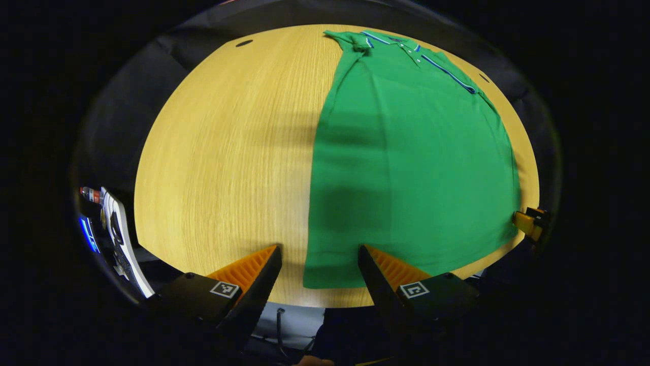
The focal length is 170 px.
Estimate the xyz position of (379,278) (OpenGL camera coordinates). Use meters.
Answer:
(0.038, -0.070, -0.089)

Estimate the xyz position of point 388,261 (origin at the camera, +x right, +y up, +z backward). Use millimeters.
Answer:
(49, -63, -105)

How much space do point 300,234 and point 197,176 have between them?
0.15m

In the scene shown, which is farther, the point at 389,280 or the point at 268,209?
the point at 268,209

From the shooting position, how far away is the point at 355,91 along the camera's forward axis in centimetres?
16.0

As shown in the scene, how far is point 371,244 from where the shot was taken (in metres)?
0.13

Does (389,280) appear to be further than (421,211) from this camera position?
No

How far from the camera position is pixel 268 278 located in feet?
0.32

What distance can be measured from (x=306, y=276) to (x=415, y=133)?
200 mm

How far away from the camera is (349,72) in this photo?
0.17 m

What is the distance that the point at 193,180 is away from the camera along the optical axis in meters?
0.15

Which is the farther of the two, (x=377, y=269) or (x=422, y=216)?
(x=422, y=216)

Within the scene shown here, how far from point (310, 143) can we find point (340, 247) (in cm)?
11.3

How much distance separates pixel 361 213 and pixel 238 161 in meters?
0.14

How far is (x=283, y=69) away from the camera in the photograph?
0.590 feet

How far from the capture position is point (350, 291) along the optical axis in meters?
0.13

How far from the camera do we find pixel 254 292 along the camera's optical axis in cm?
7.2

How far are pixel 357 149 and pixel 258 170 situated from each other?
9.9 cm

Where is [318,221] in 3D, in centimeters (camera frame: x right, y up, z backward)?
(-0.4, -3.4, -13.9)

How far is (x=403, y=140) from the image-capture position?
14.7 centimetres

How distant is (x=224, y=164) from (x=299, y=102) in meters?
0.12
